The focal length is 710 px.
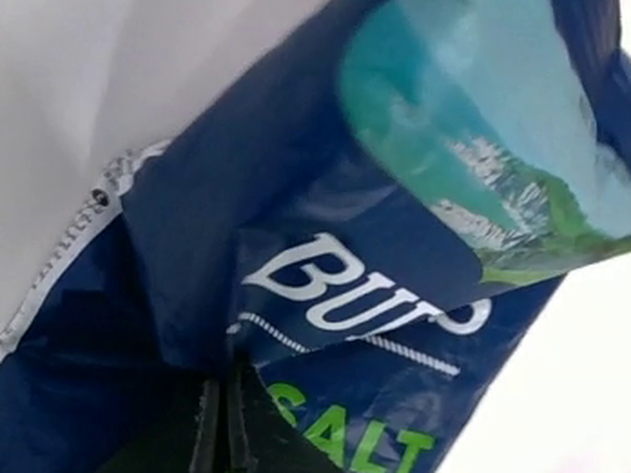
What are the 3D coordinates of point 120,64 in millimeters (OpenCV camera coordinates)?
(-38, -33, 136)

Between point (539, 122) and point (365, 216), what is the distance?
0.029 metres

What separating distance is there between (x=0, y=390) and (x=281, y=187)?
0.069 meters

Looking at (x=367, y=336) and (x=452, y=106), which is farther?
(x=367, y=336)

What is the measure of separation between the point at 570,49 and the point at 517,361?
0.139m

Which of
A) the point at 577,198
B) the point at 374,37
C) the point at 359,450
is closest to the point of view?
the point at 374,37

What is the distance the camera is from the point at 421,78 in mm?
100

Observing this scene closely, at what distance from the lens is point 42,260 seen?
14.0 cm

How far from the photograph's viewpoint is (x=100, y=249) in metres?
0.137

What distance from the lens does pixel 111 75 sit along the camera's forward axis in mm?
136

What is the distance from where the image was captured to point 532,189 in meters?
0.117

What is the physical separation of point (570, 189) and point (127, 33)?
0.084 m

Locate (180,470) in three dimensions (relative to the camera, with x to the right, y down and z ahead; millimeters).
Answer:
(-17, 29, 84)

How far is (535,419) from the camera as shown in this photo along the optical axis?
0.797 feet

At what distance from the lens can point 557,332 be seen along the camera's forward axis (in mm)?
233

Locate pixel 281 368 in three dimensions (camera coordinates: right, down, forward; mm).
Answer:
(-7, 27, 143)

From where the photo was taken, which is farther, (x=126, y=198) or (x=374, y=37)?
(x=126, y=198)

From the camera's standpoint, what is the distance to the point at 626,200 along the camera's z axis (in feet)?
0.440

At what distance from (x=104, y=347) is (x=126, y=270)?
16 millimetres

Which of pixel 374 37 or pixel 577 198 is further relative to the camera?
pixel 577 198

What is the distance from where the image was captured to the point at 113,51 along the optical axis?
5.29 inches

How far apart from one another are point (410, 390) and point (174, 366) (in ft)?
0.176

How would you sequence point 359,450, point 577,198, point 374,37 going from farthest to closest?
1. point 359,450
2. point 577,198
3. point 374,37
